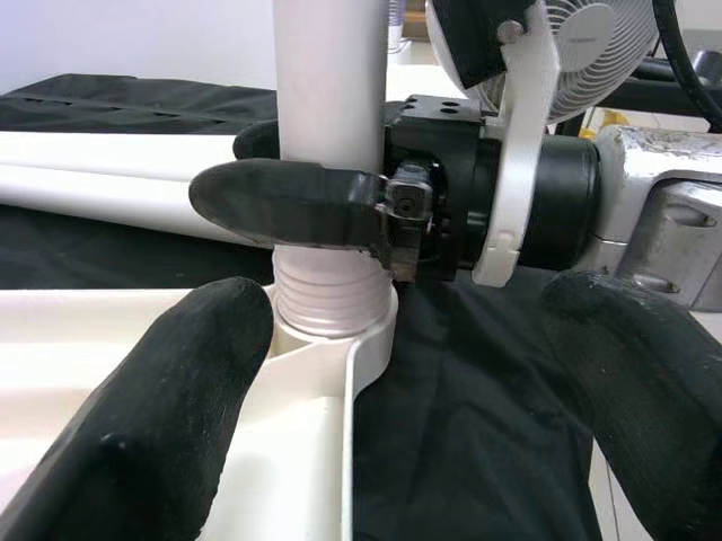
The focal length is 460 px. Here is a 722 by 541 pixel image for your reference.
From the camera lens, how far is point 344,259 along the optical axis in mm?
165

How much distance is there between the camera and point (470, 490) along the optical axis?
0.164 meters

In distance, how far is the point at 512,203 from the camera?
132mm

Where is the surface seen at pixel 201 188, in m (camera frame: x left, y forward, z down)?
(0.055, 0.148, -0.026)

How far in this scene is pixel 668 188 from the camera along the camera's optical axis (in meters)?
0.132

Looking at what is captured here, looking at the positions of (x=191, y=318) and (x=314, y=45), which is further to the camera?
(x=314, y=45)

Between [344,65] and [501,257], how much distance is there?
7.4 cm

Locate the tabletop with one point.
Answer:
(474, 417)

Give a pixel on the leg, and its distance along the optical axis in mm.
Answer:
(327, 79), 136 mm

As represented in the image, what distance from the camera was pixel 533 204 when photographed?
0.478 ft

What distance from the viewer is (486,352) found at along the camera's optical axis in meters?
0.218

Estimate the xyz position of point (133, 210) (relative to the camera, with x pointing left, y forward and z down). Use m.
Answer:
(0.146, 0.278, -0.037)

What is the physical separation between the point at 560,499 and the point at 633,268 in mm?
86

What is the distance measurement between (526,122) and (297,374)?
4.68 inches

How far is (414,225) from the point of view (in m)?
0.132

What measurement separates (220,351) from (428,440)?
0.128m

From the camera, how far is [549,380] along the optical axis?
20.5cm

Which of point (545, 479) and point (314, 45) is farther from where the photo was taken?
point (545, 479)

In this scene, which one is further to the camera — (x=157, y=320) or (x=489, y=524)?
(x=489, y=524)
